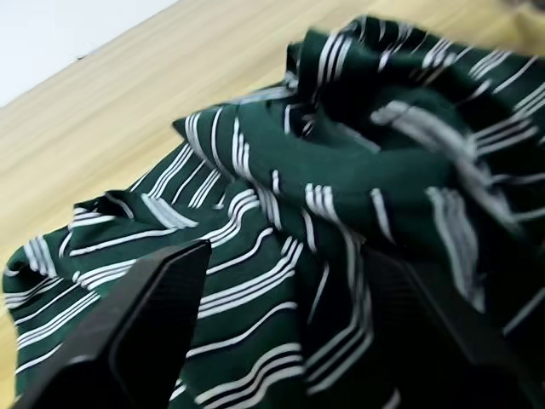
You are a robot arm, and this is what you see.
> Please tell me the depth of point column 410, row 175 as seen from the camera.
Depth: 8 centimeters.
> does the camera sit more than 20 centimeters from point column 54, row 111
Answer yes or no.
Yes
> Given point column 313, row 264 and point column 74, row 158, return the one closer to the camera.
Point column 313, row 264 is the nearer one.
